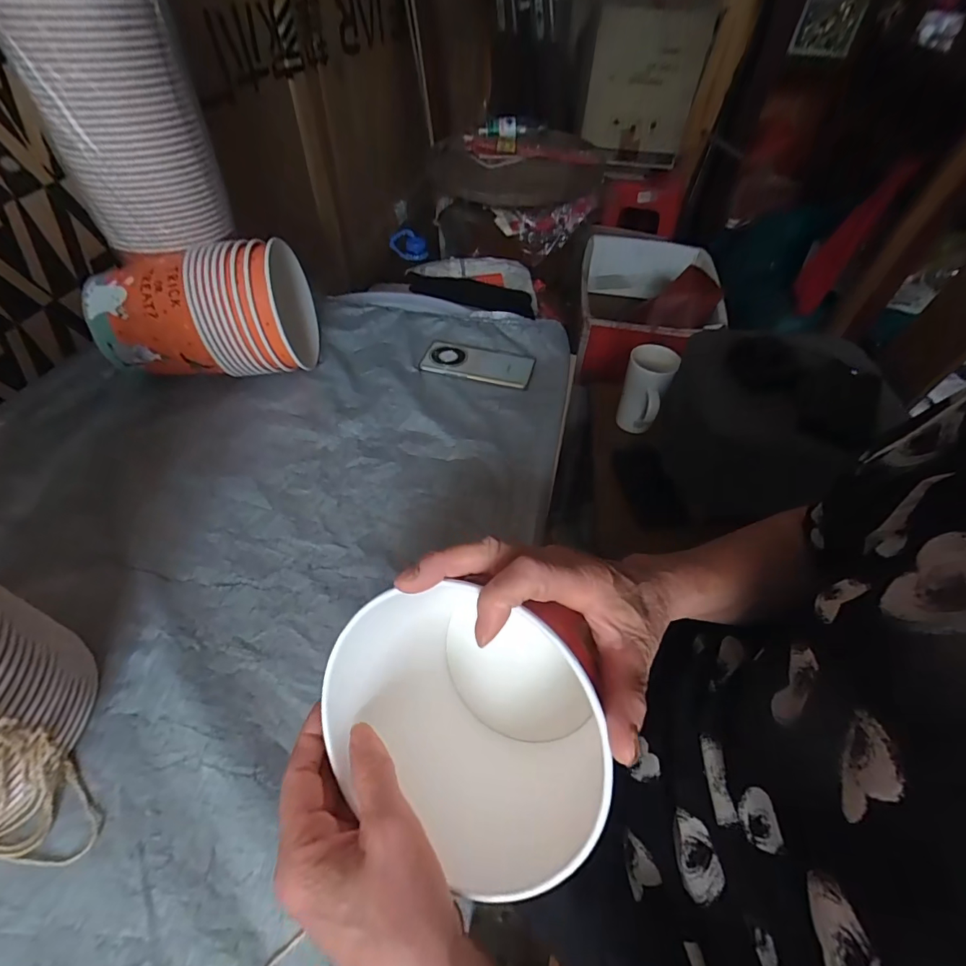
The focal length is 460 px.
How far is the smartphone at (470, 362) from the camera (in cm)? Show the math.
Edge pixels: (424, 353), (532, 374)
Physical span parallel to the image plane: about 16.4 cm
Apparent span = sqrt((532 - 424)^2 + (374 - 353)^2) = 110 px
Distance = focal length * physical span / apparent span = 460 * 16.4 / 110 = 68.6 cm
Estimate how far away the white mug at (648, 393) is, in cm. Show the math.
Edge pixels: (662, 345), (622, 430)
Physical span parallel to the image plane: about 17.0 cm
Apparent span = sqrt((662 - 622)^2 + (430 - 345)^2) = 94 px
Distance = focal length * physical span / apparent span = 460 * 17.0 / 94 = 83.2 cm
